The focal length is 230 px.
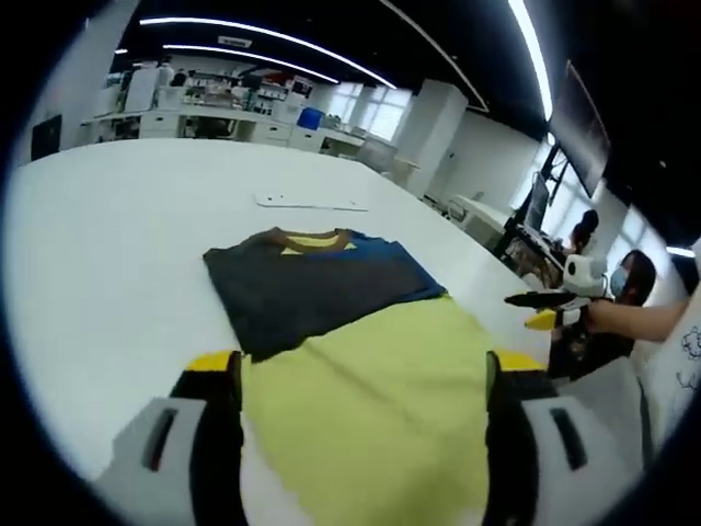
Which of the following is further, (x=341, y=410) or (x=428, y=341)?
(x=428, y=341)

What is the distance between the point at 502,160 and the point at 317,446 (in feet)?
17.812

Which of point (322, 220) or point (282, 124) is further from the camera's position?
point (282, 124)

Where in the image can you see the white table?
(99,241)

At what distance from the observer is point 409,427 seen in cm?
17.0

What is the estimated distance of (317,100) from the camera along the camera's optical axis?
21.033 feet

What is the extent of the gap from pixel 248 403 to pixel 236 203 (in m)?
0.357

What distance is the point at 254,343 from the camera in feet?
0.595

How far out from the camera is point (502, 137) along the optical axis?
3.906 metres

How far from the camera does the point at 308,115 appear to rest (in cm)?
225.1

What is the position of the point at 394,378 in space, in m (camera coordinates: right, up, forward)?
(0.035, -0.125, 0.214)

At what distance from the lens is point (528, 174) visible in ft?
11.924

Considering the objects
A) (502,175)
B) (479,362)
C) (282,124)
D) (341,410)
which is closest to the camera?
(341,410)

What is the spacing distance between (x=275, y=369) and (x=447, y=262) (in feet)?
1.517

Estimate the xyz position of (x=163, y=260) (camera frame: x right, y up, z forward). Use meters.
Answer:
(-0.243, -0.004, 0.207)

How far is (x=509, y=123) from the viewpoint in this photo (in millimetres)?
3687

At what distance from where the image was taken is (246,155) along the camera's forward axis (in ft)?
2.157

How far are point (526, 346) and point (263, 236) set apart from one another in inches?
20.64
